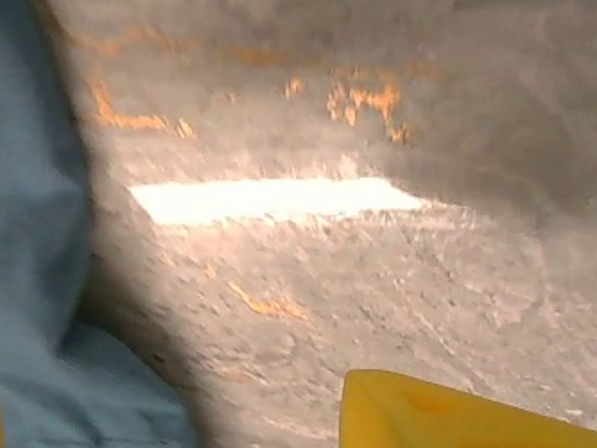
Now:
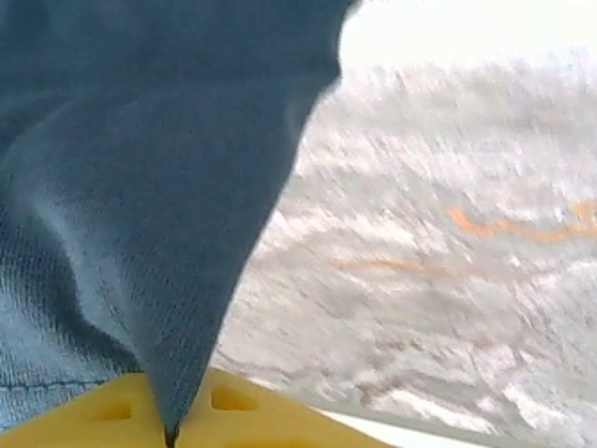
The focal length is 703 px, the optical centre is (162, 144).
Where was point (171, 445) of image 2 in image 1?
on the gripper
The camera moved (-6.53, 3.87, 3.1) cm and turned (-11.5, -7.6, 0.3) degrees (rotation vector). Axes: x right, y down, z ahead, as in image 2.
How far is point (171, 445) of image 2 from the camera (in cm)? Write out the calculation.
Match in image 1: it moves with the camera, so can't triangulate
Depth by eye ≈ 7.2 cm
